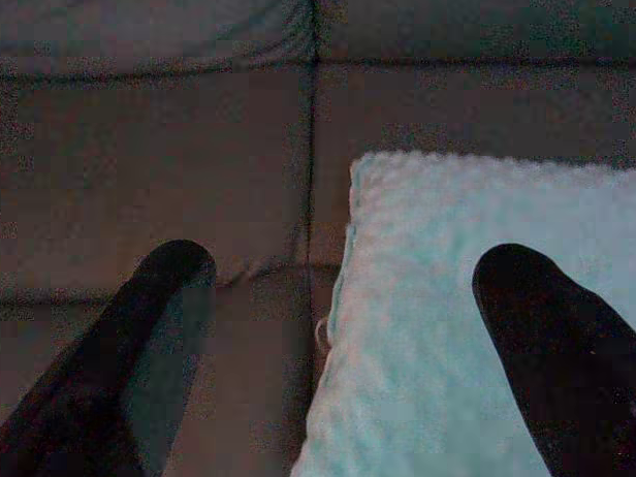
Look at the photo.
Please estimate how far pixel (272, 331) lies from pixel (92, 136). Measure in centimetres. 28.8 centimeters
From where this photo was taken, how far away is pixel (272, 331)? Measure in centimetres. 33.8 centimeters
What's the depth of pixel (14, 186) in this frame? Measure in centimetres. 40.8 centimeters
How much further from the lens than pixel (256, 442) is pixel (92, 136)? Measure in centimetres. 14.7 centimeters
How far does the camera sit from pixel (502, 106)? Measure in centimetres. 43.0 centimeters
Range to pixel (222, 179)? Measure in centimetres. 40.9 centimeters
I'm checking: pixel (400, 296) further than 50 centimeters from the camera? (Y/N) N
